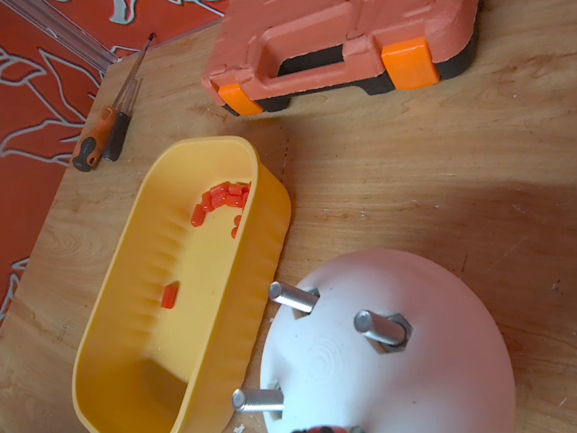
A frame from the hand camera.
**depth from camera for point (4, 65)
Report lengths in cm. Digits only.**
70.9

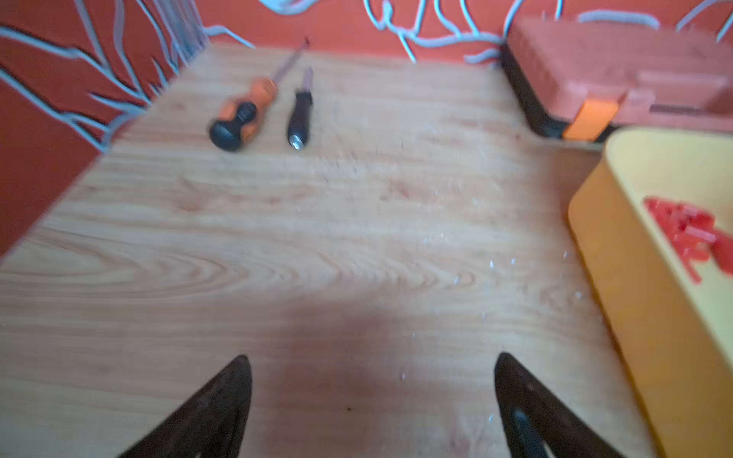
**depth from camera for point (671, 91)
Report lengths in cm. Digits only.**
25.7

